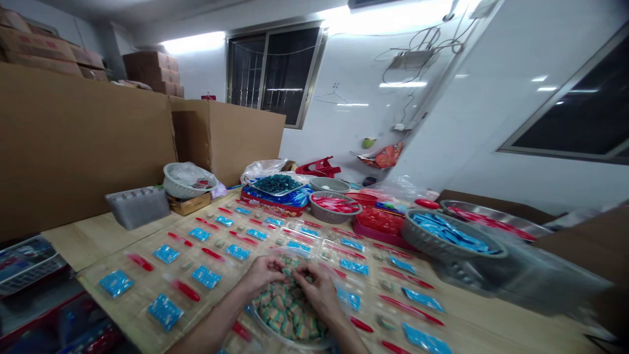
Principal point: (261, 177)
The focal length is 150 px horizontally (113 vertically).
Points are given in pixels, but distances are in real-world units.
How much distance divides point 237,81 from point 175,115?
203.8 centimetres

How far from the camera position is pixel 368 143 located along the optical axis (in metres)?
1.825

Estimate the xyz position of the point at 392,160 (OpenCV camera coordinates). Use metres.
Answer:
(1.400, -0.235, 1.646)

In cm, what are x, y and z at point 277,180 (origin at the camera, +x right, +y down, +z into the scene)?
(7.9, 2.6, 80.4)

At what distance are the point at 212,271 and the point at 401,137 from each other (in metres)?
2.307

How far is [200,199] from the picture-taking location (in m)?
0.712

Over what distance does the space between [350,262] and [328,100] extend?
2.036 metres

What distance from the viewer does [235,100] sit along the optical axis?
2.360 metres

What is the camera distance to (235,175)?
965 mm

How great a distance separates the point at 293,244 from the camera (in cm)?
54.5

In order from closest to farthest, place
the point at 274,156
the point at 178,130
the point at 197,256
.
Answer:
1. the point at 197,256
2. the point at 178,130
3. the point at 274,156

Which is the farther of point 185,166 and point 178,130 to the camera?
point 178,130

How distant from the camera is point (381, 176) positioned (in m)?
2.022

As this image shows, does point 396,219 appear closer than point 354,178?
Yes

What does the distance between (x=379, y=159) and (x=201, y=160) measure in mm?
1860

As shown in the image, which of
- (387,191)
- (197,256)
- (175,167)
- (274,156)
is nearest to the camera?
(197,256)

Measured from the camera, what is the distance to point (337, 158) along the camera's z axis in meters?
2.103

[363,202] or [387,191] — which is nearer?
[363,202]

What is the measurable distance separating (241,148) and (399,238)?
908 millimetres

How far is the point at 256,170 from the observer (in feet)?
3.002

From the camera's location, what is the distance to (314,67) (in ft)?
5.416

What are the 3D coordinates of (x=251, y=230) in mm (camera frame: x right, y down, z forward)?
(-41, 277, 595)

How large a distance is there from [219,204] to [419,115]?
6.816ft
